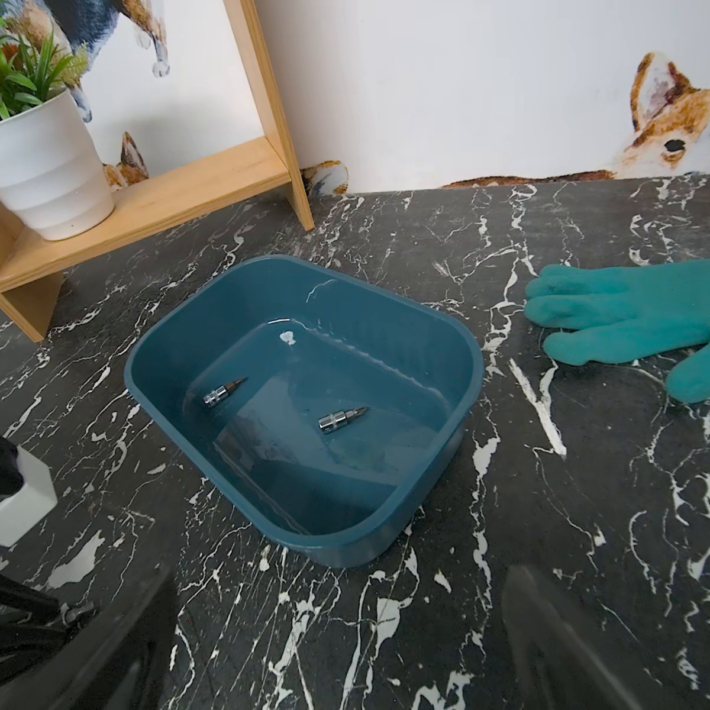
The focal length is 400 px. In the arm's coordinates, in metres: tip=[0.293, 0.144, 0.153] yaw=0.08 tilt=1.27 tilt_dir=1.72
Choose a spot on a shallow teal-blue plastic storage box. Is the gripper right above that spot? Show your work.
Shallow teal-blue plastic storage box: at (329, 344)
Spot straight below the gripper: (407, 692)
Gap right in the image ~ -0.044 m
Gap up in the image ~ 0.232 m
Image right, in the arm's axes = (cos(yaw), sin(yaw)) = (cos(0.08), sin(0.08)) = (0.997, 0.080)
Image up, in the arm's axes = (-sin(yaw), cos(yaw)) = (-0.080, 0.997)
Move = gap right * image right + gap up * image up = -0.044 * (0.997, 0.080) + 0.232 * (-0.080, 0.997) = (-0.062, 0.228) m
New position = tip + move = (0.293, 0.144) + (-0.062, 0.228) = (0.231, 0.372) m
Length of the move = sqrt((-0.062)**2 + 0.228**2) = 0.236 m
Lined up (within 0.02 m)? 0.236 >= 0.02, so no
